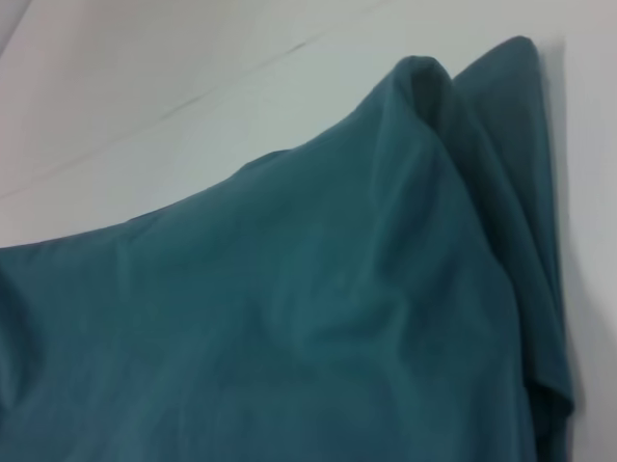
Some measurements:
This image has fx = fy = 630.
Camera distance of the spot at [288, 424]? 27.2 cm
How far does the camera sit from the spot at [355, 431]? 24.9 cm
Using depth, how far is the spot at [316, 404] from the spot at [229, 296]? 10.1 cm
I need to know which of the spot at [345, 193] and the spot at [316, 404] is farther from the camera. the spot at [345, 193]
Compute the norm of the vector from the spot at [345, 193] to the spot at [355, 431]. 12.5 cm
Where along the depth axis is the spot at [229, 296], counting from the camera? 35.0 cm
